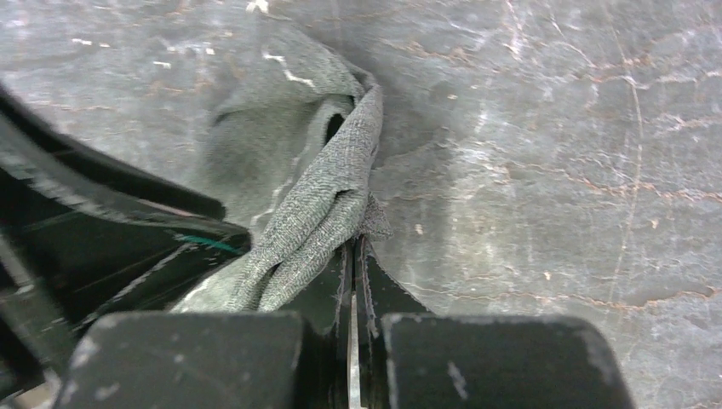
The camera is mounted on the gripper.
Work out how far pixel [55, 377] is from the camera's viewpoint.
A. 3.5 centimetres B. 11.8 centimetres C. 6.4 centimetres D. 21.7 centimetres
B. 11.8 centimetres
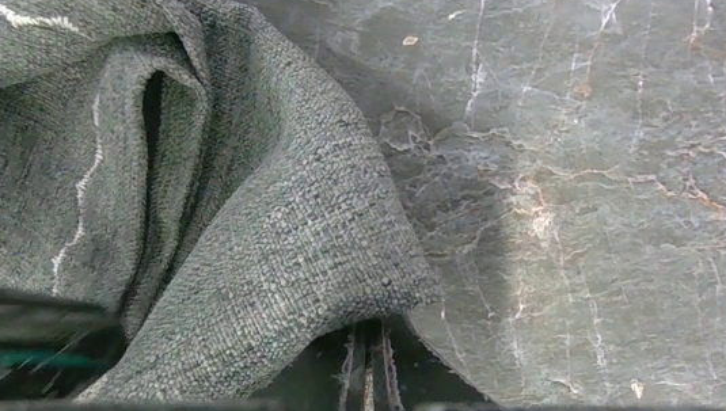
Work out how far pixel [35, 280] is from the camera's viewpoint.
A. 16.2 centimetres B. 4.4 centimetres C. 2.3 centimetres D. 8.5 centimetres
A. 16.2 centimetres
